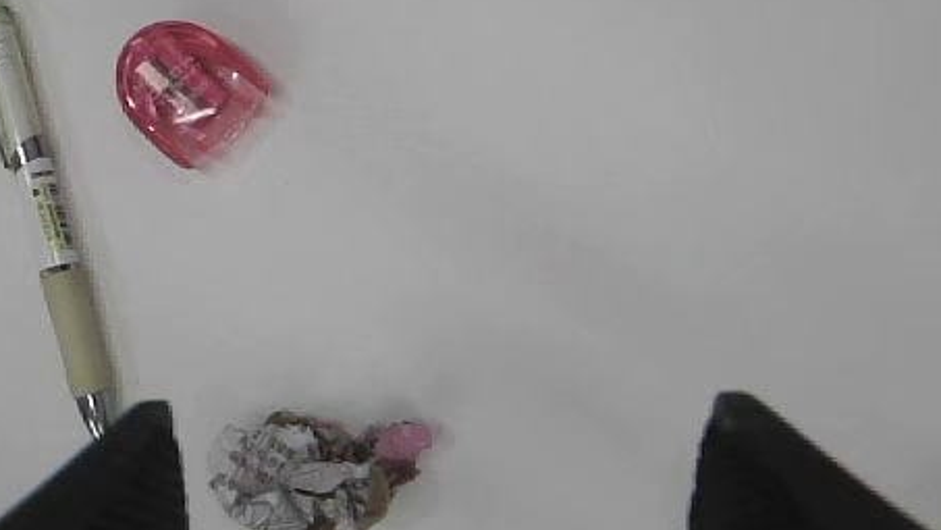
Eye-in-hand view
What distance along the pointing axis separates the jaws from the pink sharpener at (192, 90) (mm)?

194mm.

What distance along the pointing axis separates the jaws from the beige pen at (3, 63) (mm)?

210mm.

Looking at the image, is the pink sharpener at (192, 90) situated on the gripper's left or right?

Left.

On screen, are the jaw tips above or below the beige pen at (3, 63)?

Below.

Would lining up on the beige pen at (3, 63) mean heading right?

No.

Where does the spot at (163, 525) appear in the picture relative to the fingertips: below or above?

Below.

